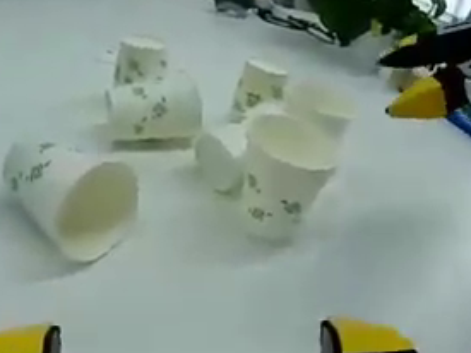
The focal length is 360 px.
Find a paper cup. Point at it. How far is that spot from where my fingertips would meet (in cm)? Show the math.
Where the fingertips would meet: at (181, 299), depth ≈ 12.4 cm
Paper cup: at (74, 194), depth ≈ 21.4 cm
Forward = object depth - fingertip depth = 21.4 - 12.4 = 9.0 cm
Right of the fingertips ≈ -6.7 cm
Down from the fingertips ≈ -2.9 cm
Total distance = √(forward² + right² + down²) = √(9.0² + (-6.7)² + (-2.9)²) = 11.6 cm
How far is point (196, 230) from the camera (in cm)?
28.4
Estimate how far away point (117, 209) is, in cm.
25.3
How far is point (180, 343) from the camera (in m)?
0.201
